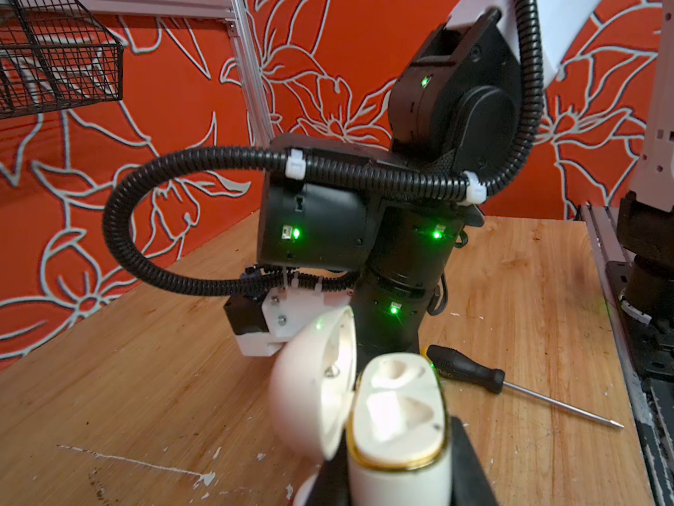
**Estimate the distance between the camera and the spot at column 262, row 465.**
Approx. 12.3in.

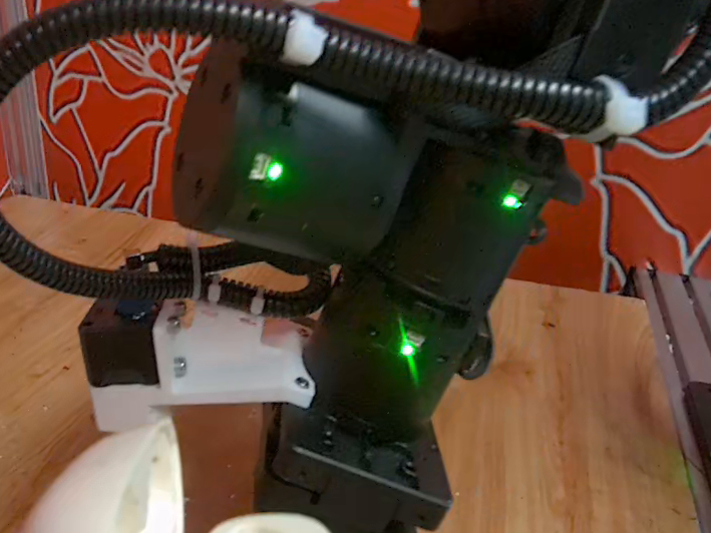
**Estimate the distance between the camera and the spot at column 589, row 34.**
Approx. 7.8in.

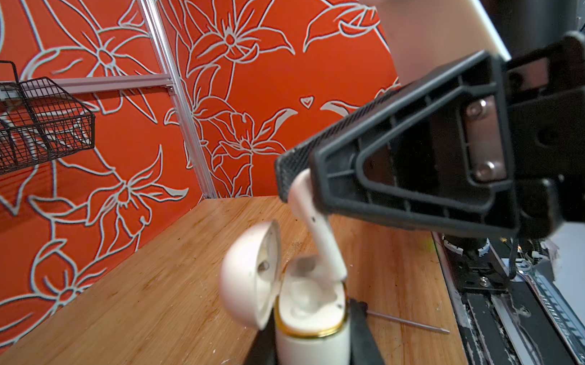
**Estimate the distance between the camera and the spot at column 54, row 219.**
Approx. 21.8in.

